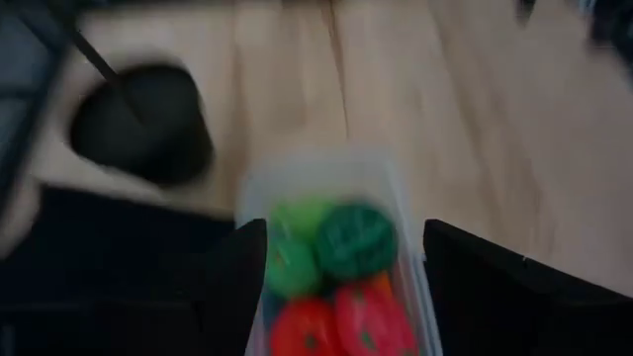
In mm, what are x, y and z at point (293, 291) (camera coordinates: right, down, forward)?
(-18, 79, 230)

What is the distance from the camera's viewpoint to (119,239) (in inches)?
12.33

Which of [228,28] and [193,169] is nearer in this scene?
[193,169]

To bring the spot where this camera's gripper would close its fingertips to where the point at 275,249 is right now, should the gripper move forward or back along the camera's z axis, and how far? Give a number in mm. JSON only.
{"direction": "forward", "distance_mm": 107}

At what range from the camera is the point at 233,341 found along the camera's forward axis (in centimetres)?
7.6

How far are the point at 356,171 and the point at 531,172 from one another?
0.18 meters

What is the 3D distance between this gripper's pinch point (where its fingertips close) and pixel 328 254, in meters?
0.11

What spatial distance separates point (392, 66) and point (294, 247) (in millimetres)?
282

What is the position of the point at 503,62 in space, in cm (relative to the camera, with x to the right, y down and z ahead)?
(23.0, -14.7, 39.4)

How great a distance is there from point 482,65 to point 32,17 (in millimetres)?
618

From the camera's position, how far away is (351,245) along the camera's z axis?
0.21m

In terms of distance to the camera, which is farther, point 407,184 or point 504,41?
point 504,41

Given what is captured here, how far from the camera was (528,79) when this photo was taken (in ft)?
1.25

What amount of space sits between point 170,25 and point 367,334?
1.580ft

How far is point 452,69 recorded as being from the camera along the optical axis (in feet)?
1.29

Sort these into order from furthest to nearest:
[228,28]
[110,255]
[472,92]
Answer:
[228,28] → [472,92] → [110,255]

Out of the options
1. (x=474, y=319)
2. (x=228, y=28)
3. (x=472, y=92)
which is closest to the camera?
(x=474, y=319)

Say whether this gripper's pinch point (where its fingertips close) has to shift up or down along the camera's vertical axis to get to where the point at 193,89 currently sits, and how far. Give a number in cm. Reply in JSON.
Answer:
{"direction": "up", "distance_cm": 10.5}

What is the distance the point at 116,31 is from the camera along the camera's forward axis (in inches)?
18.11

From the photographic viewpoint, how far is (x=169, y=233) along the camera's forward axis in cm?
31.2

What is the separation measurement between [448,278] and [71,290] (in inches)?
13.51

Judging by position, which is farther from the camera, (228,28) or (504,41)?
(228,28)

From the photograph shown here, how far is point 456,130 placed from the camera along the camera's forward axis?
0.36 m

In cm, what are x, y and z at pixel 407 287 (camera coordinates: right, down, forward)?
(5.9, 7.0, 21.0)

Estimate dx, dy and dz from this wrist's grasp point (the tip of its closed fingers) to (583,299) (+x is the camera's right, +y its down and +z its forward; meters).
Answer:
(0.037, 0.002, -0.054)

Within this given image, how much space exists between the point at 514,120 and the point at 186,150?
1.170 feet

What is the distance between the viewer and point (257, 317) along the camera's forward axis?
23.8 cm
